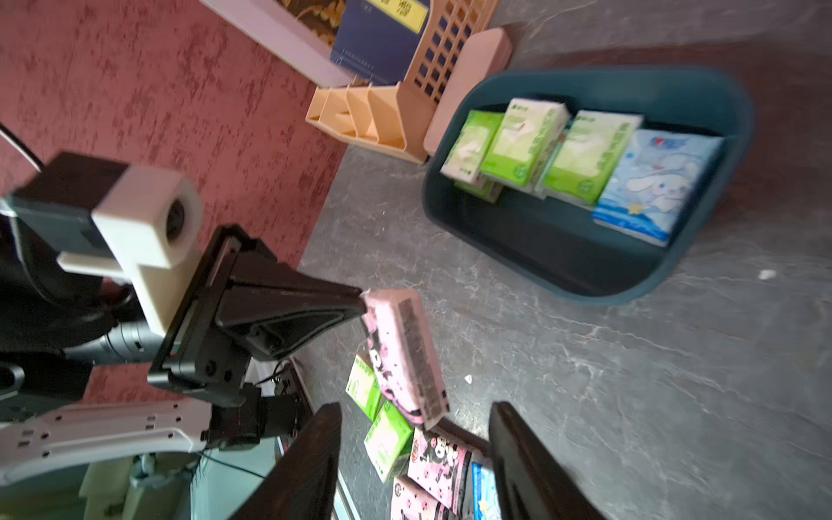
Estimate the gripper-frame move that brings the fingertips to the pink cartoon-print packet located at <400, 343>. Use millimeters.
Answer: 7 mm to the left, 25 mm down, 61 mm forward
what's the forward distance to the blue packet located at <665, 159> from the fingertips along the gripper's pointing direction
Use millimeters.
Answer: ~157 mm
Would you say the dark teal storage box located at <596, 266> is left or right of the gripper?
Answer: right
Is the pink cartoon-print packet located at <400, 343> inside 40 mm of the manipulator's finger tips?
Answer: no
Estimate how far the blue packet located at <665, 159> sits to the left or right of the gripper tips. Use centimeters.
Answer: 18.4 cm to the right
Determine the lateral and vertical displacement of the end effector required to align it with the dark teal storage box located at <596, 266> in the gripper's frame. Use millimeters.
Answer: 160 mm to the right, 34 mm down
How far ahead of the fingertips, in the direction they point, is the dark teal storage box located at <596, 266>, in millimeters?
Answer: ~162 mm
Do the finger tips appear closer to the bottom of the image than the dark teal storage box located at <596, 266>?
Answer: yes
